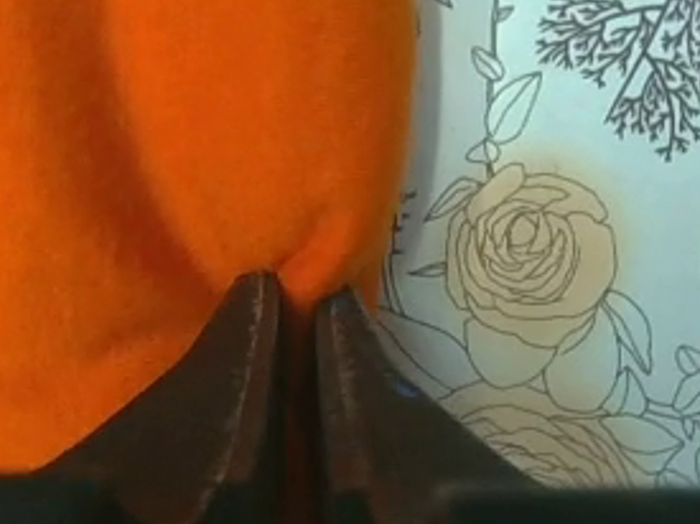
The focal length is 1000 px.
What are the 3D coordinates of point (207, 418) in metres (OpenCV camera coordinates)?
(-0.013, 0.014, 0.092)

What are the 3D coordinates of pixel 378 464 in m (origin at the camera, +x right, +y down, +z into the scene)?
(0.002, 0.016, 0.082)

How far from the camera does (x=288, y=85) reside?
134mm

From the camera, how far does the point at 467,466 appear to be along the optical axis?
0.269ft

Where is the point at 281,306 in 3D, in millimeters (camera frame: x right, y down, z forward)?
(-9, 6, 138)

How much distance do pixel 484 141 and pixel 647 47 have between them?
2.7 cm

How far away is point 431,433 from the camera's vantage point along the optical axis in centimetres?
9.0

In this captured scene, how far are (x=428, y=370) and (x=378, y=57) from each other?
0.171 ft

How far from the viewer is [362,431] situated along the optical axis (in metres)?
0.090

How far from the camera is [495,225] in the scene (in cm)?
15.5

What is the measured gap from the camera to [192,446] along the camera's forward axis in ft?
0.280

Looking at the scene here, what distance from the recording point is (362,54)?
13.5 centimetres

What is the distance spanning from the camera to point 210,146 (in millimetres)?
137

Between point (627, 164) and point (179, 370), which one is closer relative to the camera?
point (179, 370)

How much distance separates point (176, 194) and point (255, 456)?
0.058 metres

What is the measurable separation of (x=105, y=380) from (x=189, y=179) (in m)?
0.032

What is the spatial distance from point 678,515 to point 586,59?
0.403 feet

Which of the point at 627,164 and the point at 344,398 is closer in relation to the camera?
the point at 344,398

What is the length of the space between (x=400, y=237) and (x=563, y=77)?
35 mm

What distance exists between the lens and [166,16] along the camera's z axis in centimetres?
13.5
